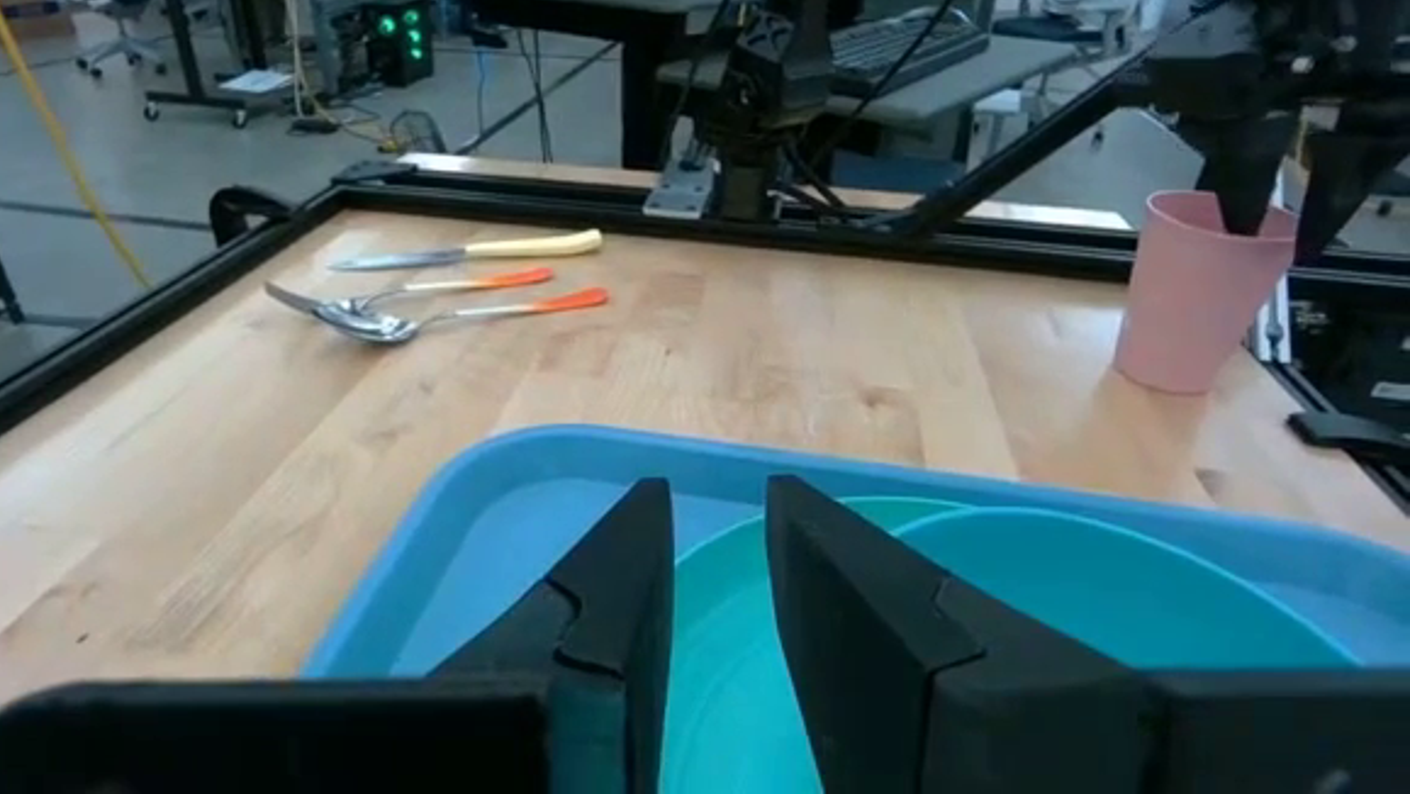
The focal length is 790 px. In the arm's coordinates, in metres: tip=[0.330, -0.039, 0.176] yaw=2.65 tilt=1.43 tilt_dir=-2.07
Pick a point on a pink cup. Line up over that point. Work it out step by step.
Pink cup: pixel (1196, 291)
Going straight down, the gripper lands: below the picture
Offset right in the picture: about 0.304 m
Offset up in the picture: about 0.315 m
Picture right, in the arm's axes = (cos(yaw), sin(yaw)) = (cos(2.65), sin(2.65)) = (-0.882, 0.472)
Picture up, in the arm's axes = (-sin(yaw), cos(yaw)) = (-0.472, -0.882)
Move = offset right * picture right + offset up * picture up = 0.304 * (-0.882, 0.472) + 0.315 * (-0.472, -0.882) = (-0.417, -0.134) m
Target = tip + move = (0.330, -0.039) + (-0.417, -0.134) = (-0.087, -0.173) m
Distance to move = sqrt((-0.417)^2 + (-0.134)^2) = 0.438 m
Lined up to begin with (within 0.02 m)? 0.438 >= 0.02, so no
